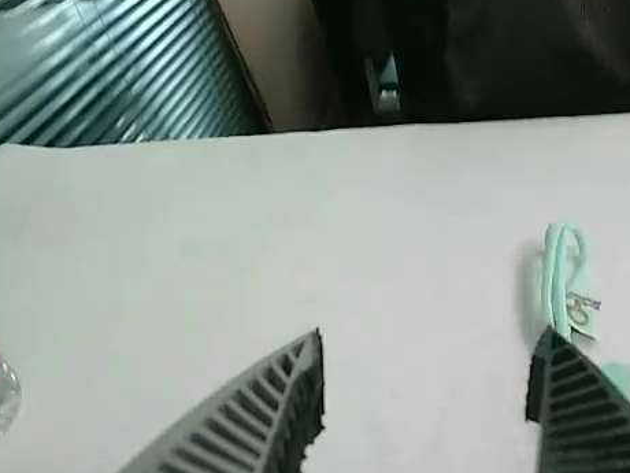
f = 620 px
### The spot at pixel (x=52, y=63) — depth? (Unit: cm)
roughly 75.9 cm

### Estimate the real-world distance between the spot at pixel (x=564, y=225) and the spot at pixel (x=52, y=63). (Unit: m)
roughly 0.634 m

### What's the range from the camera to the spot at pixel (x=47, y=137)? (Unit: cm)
roughly 75.2 cm

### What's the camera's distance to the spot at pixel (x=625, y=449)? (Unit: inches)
roughly 3.5 in

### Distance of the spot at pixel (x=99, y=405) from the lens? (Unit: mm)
roughly 348 mm

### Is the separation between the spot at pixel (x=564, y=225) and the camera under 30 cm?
no

